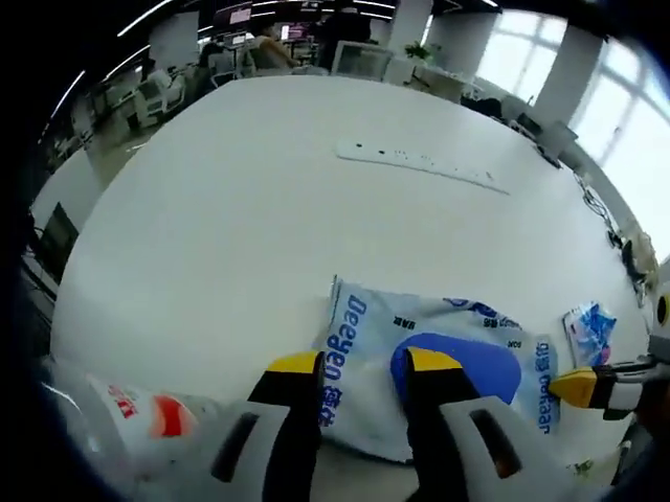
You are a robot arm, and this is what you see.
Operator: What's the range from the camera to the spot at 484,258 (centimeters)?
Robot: 21.0
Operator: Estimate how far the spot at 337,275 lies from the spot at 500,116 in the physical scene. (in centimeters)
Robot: 264.2
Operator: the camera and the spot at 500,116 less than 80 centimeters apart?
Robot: No.
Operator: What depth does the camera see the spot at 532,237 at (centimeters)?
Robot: 25.3
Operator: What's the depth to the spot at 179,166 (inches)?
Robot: 8.9
